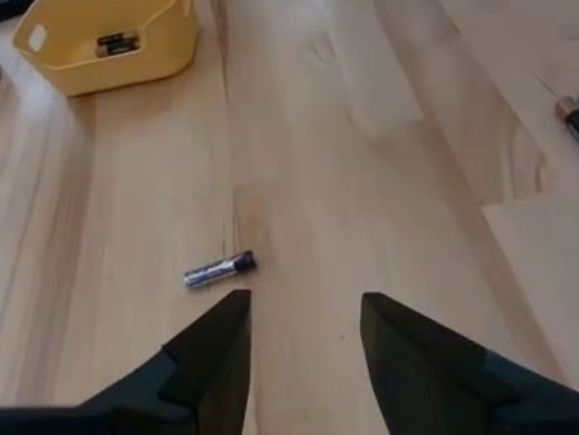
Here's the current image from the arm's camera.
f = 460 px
far object the point at (461, 213) vs the point at (522, 89): The point at (522, 89).
far object the point at (262, 375) vs the point at (353, 166): The point at (353, 166).
far object the point at (539, 129) vs the point at (416, 371): The point at (539, 129).
camera-to-point at (186, 199) distance: 31.3 cm.
